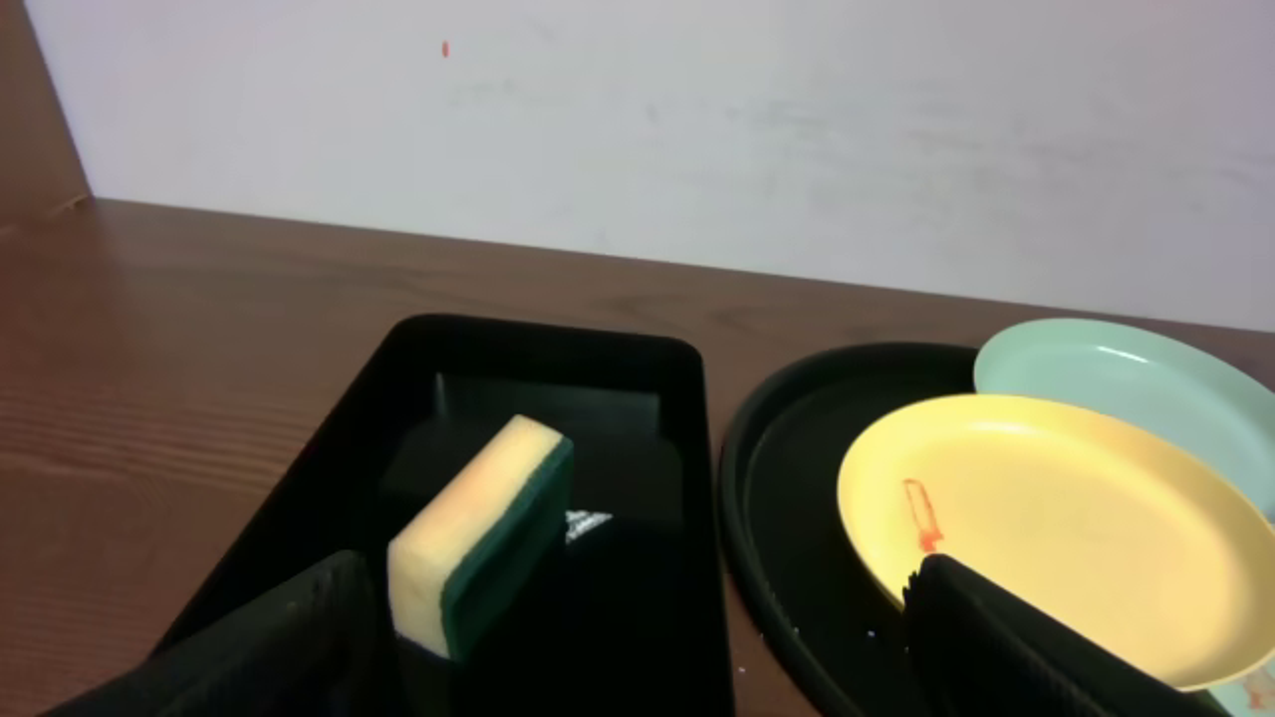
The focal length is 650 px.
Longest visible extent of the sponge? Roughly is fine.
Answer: 10 centimeters.
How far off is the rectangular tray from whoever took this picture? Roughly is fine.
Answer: 27 centimeters.
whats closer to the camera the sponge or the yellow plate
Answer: The sponge.
